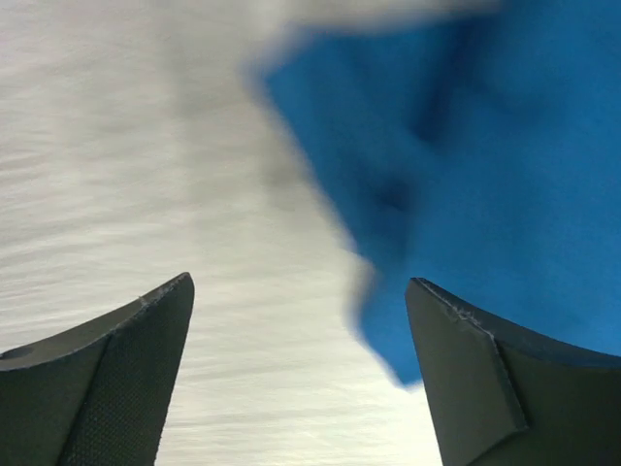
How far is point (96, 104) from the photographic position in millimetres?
181

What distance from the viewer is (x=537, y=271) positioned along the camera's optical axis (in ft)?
0.58

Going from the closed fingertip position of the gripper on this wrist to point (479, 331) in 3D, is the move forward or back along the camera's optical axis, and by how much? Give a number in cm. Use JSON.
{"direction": "back", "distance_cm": 6.0}

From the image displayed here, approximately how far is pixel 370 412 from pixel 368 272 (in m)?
0.10

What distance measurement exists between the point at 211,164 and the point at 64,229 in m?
0.10

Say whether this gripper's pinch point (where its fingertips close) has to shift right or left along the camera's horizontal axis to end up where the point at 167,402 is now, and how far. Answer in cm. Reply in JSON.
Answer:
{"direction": "left", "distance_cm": 4.2}

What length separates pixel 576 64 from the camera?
0.14 metres

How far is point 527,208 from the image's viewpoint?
0.17m

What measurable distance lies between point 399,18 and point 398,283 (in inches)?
4.70

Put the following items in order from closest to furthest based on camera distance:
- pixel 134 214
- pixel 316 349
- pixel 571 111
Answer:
pixel 571 111 < pixel 134 214 < pixel 316 349

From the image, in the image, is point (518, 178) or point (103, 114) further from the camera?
point (103, 114)

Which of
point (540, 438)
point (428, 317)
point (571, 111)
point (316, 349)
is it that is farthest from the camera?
point (316, 349)

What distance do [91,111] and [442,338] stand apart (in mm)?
185

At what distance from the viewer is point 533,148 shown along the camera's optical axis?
0.510ft

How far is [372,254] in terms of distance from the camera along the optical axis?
0.19 m

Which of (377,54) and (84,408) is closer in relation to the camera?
(84,408)

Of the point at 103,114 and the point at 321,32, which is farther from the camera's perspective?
the point at 103,114

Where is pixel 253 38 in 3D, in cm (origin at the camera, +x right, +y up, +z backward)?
(-2.4, 8.3, -16.0)

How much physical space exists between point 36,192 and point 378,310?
19.7 centimetres

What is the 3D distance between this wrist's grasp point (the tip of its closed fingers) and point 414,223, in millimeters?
64

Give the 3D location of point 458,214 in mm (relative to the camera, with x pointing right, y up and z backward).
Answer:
(67, 10, -173)

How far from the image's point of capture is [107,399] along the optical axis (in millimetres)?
82

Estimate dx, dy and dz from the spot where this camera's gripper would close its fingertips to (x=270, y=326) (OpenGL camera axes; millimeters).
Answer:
(-21, -35, -73)

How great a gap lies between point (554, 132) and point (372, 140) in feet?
0.24

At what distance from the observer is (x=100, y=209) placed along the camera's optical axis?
0.20 m

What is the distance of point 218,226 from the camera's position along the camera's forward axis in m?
0.20

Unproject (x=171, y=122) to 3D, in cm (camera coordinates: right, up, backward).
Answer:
(-6.7, 5.3, -18.0)
